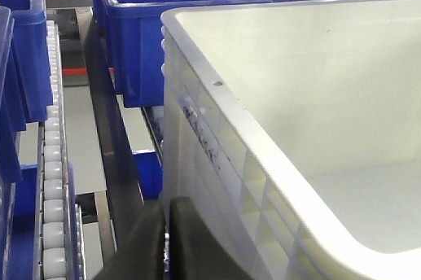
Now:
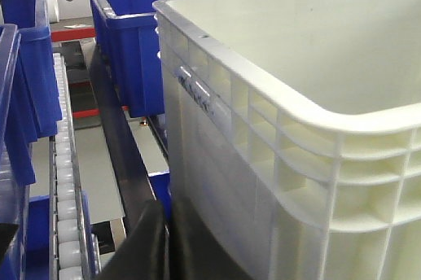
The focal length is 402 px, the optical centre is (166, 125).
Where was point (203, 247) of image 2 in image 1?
on the gripper
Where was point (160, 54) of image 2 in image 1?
[164, 68]
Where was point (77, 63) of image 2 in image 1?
[72, 33]
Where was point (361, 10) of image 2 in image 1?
[379, 35]
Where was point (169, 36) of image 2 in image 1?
[177, 60]
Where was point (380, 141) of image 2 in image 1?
out of view
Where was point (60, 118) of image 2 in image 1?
[51, 102]
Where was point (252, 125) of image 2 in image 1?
[264, 212]
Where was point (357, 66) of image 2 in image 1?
[366, 90]
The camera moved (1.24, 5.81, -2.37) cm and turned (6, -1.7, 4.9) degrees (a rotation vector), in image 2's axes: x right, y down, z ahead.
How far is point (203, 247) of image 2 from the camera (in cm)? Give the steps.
Same point in image 1: it moves with the camera, so can't triangulate
Depth by eye ≈ 8.9 cm
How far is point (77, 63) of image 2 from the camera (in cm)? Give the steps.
Same point in image 1: (72, 33)
Lens distortion: small
Without the rotation = (72, 33) rotated by (-6, 1.7, -4.9) degrees = (80, 84)
Shift in y = 84 − 63 = 21 px
Pixels from centre = 84 − 125 = -41 px
Depth = (focal length × move down − pixels from centre × move ahead) / shift = (402 × 5.81 − (-41) × (-2.37)) / 21 = (2335.62 − 97.17) / 21 = 2238.45 / 21 = 106.6 cm
